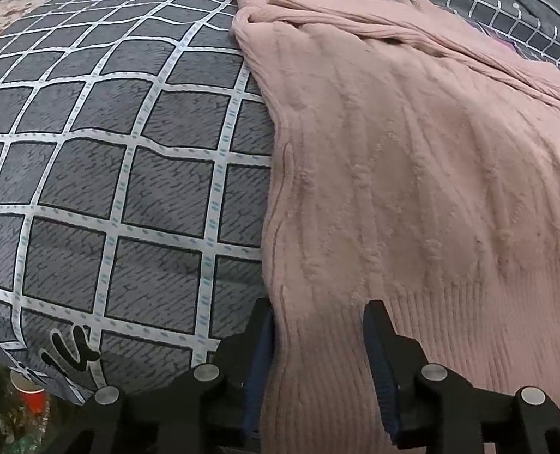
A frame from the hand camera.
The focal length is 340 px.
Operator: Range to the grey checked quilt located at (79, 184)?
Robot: 0.128m
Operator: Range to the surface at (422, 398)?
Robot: 0.069m
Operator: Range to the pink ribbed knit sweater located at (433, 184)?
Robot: 0.128m
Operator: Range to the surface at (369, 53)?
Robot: 0.169m
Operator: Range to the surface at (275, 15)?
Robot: 0.194m
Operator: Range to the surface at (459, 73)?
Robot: 0.189m
